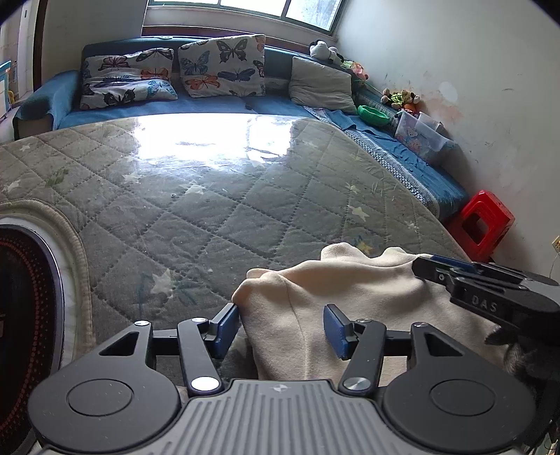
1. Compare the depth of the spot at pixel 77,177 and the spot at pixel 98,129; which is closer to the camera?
The spot at pixel 77,177.
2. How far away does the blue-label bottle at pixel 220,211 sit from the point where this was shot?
No blue-label bottle in view.
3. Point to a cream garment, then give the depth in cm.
350,298, 18.1 centimeters
